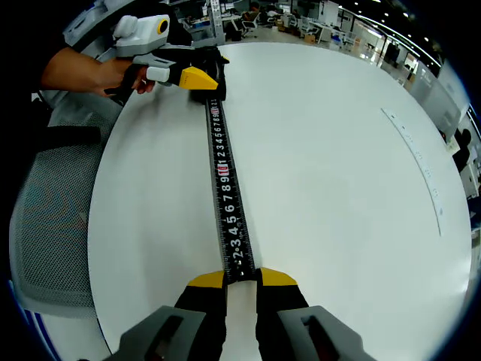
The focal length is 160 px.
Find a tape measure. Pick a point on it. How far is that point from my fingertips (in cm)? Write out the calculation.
Where the fingertips would meet: pixel (247, 264), depth ≈ 12.5 cm
Tape measure: pixel (239, 267), depth ≈ 10.7 cm
Ahead = object depth − fingertip depth = 10.7 − 12.5 = -1.8 cm
Right of the fingertips ≈ -0.6 cm
Down from the fingertips ≈ -0.7 cm
Total distance = √(ahead² + right² + down²) = √((-1.8)² + (-0.6)² + (-0.7)²) = 2.0 cm
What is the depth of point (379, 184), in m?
0.15
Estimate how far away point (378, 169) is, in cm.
15.6
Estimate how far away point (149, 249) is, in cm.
13.8
